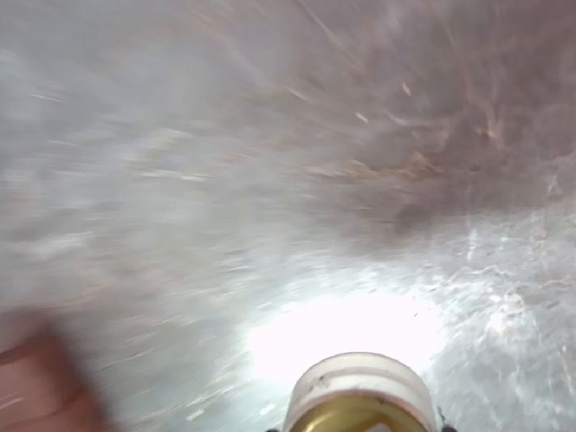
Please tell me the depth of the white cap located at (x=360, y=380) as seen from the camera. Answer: 7.9 cm
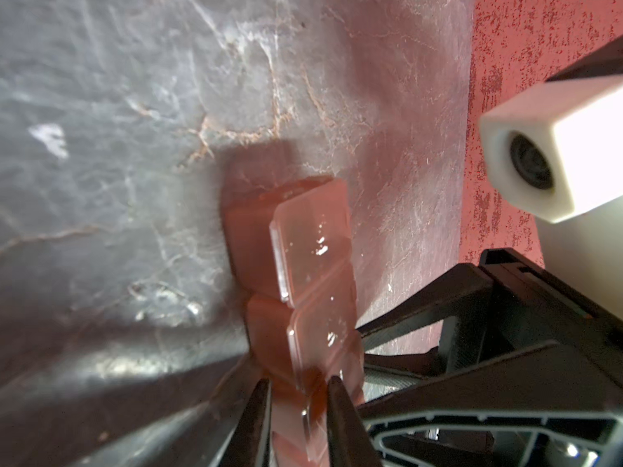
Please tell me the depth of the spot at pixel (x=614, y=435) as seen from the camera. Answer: 7.9 cm
